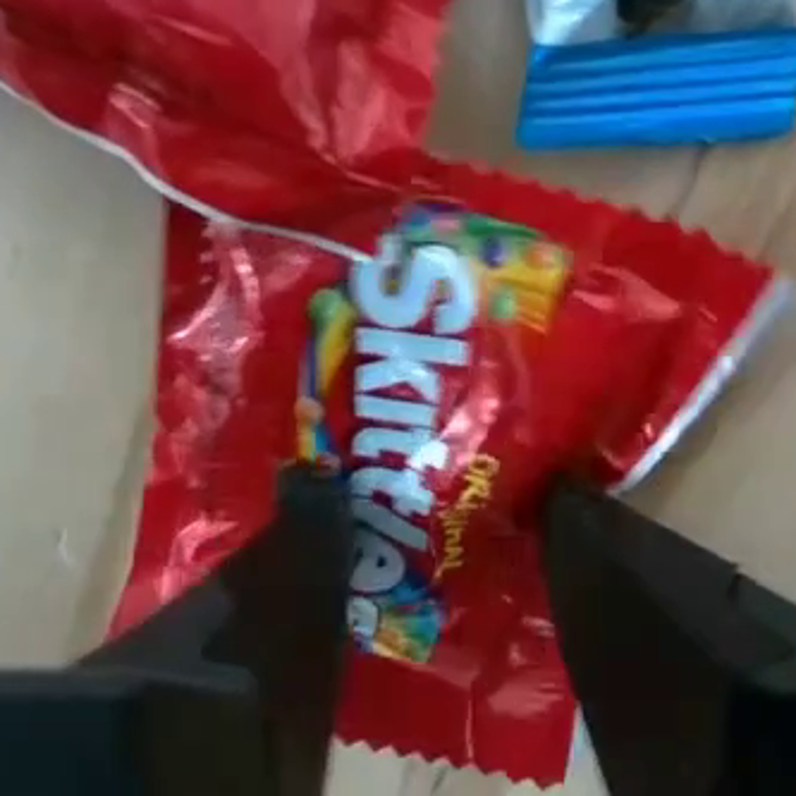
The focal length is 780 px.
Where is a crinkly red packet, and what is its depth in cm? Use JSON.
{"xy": [445, 345], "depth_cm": 8.6}
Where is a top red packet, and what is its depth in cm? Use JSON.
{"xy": [268, 32], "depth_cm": 7.7}
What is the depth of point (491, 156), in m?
0.087
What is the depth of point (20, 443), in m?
0.110
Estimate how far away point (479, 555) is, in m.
0.095
